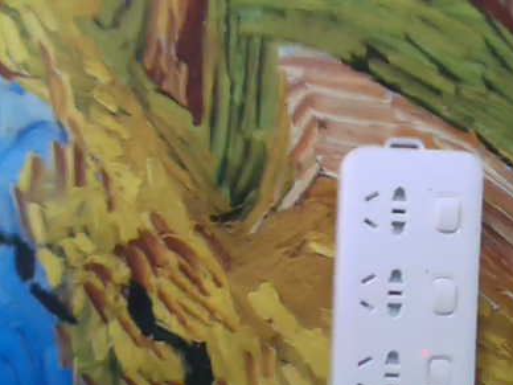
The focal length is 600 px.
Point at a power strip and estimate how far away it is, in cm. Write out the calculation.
Pixel: (409, 197)
Opposite edges: (335, 277), (478, 282)
Apparent size = sqrt((478 - 335)**2 + (282 - 277)**2) = 143 px
Physical size ~ 7.3 cm
Distance from the camera = focal length * physical size / apparent size = 600 * 7.3 / 143 = 30.6 cm
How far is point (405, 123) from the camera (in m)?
0.33
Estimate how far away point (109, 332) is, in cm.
31.8
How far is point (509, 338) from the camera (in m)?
0.34
